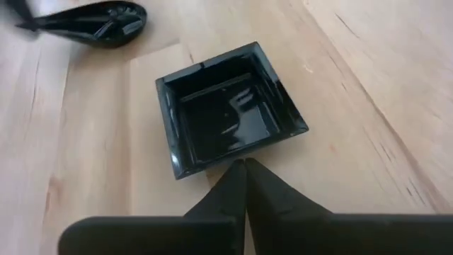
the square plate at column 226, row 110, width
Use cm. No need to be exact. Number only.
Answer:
6
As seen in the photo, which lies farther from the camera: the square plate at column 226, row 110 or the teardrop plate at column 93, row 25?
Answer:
teardrop plate
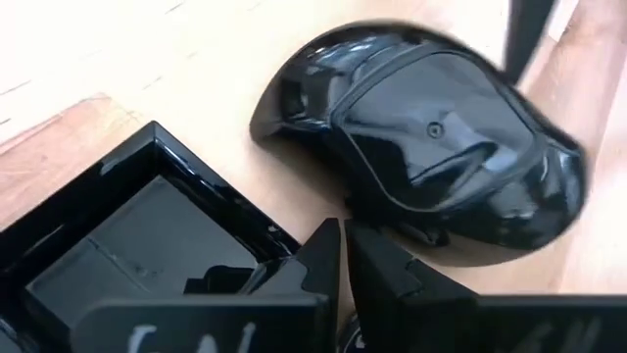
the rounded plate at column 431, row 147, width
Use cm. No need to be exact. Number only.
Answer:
5
